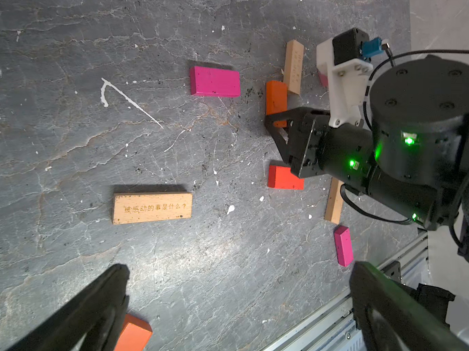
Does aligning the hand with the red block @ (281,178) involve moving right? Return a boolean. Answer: true
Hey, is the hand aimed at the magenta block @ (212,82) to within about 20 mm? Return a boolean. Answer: false
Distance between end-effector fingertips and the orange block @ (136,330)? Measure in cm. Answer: ~19.2 cm
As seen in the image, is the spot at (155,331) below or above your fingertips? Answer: below
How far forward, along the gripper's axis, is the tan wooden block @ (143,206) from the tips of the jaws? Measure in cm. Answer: ~11.4 cm
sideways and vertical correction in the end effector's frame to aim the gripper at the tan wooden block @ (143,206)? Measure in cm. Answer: left 9.4 cm, then down 6.0 cm
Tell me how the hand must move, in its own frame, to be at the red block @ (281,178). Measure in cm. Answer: right 5.8 cm, then down 9.5 cm, then forward 21.2 cm
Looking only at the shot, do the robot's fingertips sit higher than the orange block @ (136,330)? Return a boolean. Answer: true
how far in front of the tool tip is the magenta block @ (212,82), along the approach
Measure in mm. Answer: ~207 mm
